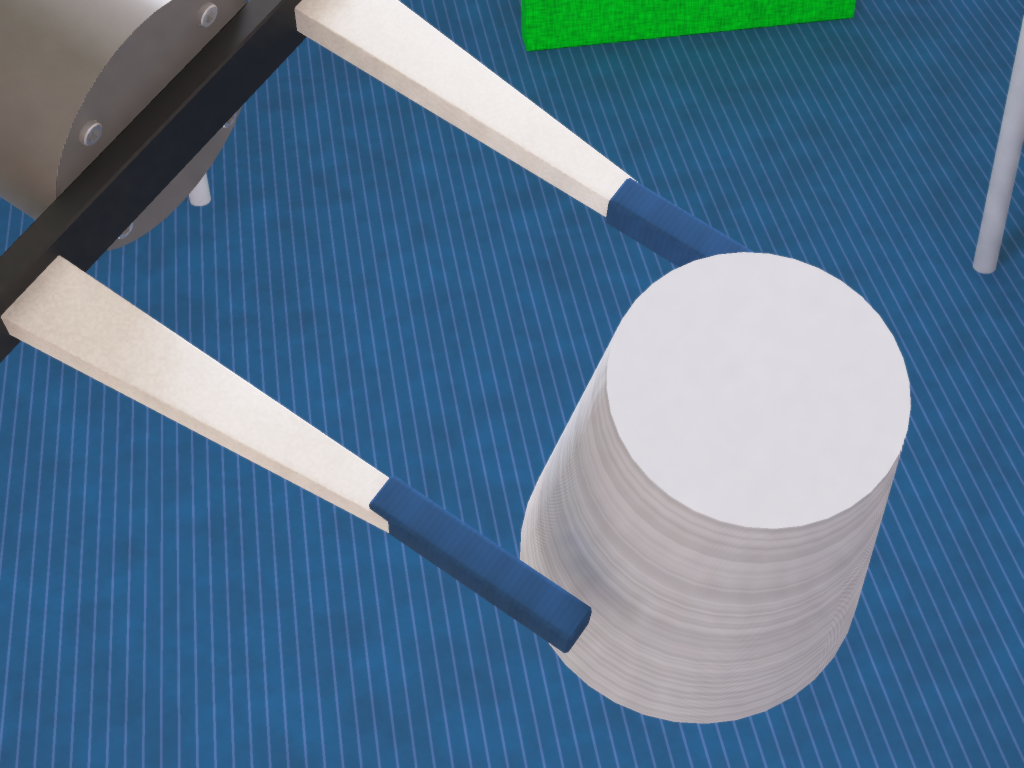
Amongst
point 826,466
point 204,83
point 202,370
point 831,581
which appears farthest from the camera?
point 204,83

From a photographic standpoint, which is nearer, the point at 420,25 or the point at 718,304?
the point at 718,304

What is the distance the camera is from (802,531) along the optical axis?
0.26 meters

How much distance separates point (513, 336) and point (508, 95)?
1671 mm

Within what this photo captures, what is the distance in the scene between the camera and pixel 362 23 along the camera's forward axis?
34.0 cm

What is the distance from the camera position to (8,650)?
1.66 meters

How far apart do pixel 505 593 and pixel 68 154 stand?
116 millimetres

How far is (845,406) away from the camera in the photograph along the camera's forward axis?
266mm

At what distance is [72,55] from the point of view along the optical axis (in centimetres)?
30.4

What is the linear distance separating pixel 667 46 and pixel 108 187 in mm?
2253

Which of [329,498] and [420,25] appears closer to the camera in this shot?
[329,498]

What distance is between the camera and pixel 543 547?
1.038 ft

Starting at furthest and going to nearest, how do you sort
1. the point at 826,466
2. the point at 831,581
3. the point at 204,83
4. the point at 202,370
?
the point at 204,83
the point at 202,370
the point at 831,581
the point at 826,466

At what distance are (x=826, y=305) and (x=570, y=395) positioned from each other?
1651mm

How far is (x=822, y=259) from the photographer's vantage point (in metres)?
2.10

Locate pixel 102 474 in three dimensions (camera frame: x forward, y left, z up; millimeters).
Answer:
(1846, 456, -101)

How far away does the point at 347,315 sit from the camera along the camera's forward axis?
6.701 ft

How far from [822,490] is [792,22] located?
236.9 centimetres

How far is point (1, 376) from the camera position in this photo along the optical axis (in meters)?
1.97

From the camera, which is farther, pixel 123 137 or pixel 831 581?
pixel 123 137

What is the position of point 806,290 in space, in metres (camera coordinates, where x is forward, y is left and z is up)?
(0.275, -0.049, 0.015)

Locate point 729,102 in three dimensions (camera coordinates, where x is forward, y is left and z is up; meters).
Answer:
(2.378, -0.312, 0.404)

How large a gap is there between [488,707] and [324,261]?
0.74m
